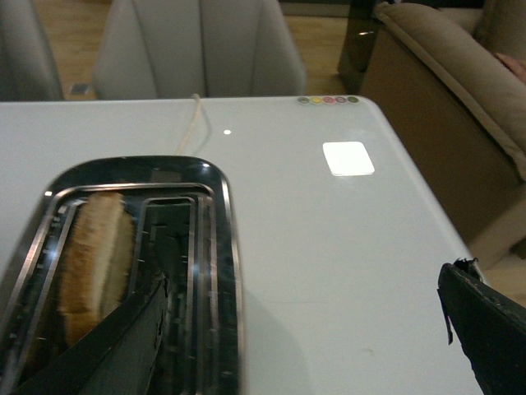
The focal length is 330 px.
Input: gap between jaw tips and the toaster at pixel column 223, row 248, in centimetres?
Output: 13.9 cm
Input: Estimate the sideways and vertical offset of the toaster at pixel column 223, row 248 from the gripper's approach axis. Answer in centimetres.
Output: 3.7 cm to the left, 7.6 cm down
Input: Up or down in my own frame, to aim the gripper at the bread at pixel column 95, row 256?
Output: Down
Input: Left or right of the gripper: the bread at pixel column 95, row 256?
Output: Left
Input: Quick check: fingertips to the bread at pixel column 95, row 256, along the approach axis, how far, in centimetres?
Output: 7.0 cm
